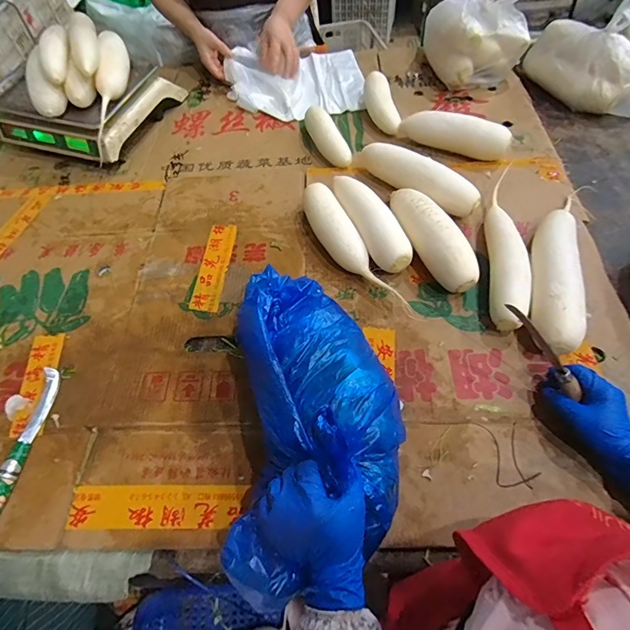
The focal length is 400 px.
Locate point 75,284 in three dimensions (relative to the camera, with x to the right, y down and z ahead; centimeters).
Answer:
(-42.8, -5.4, 70.9)

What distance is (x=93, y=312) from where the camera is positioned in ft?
2.212

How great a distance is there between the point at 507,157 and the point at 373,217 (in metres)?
0.353

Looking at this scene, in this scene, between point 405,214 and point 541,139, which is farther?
point 541,139

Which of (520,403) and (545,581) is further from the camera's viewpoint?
(520,403)

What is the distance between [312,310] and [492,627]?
37.3 cm

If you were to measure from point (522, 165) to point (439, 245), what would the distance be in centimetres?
32.9

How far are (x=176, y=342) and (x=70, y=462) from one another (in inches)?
8.43

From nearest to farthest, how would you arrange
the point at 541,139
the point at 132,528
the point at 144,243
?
1. the point at 132,528
2. the point at 144,243
3. the point at 541,139

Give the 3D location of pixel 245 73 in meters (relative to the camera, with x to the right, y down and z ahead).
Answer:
(-0.170, -0.591, 0.971)

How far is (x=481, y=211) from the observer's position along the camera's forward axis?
2.441ft

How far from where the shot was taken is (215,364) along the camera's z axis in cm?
61.1

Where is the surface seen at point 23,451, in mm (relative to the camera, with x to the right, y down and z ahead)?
(-396, 186, 538)

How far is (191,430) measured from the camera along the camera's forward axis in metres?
0.555

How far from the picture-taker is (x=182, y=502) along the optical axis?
19.79 inches

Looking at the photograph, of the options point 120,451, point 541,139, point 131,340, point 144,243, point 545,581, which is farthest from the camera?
point 541,139

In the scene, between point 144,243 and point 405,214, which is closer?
point 405,214

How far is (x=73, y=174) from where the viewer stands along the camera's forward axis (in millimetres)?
885

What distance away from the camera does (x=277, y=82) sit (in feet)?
3.171

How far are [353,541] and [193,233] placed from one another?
0.588 meters

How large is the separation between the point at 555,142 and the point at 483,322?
51.5cm

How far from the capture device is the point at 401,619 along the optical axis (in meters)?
0.403

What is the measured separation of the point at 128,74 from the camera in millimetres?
851
